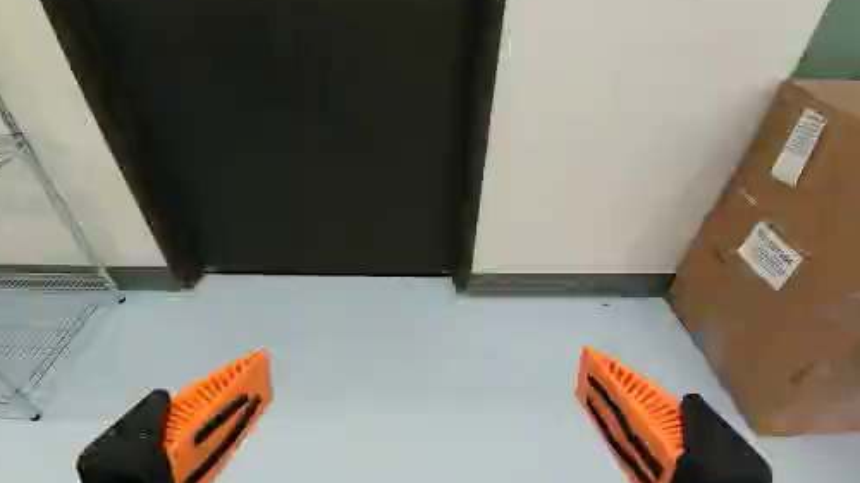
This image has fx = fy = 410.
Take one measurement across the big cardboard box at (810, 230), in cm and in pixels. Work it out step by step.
Real size ≈ 79.8 cm
Edges: (810, 81), (810, 432)
Apparent size = 432 - 81 = 351 px
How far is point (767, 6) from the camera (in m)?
0.82
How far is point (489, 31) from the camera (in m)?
0.88
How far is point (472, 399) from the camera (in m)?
1.02
